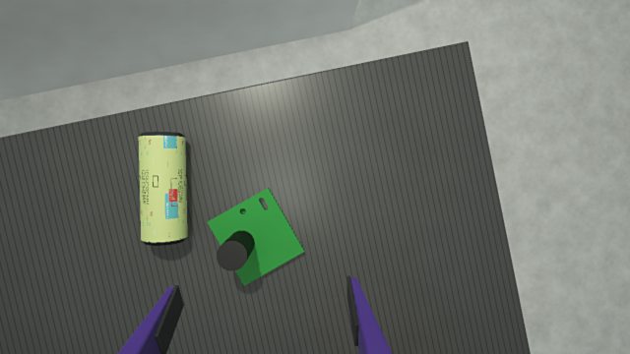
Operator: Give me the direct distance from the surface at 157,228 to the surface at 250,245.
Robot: 0.110 meters
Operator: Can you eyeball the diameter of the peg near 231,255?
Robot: 0.034 meters
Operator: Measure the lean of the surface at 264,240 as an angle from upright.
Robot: 90 degrees
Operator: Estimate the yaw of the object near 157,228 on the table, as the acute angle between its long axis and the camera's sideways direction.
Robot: 89 degrees
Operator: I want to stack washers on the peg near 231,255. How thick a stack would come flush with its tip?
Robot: 0.067 meters
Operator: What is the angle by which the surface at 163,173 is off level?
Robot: 22 degrees
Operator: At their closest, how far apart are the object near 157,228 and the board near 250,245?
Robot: 0.024 meters
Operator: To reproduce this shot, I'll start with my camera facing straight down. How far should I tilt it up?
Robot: 3 degrees
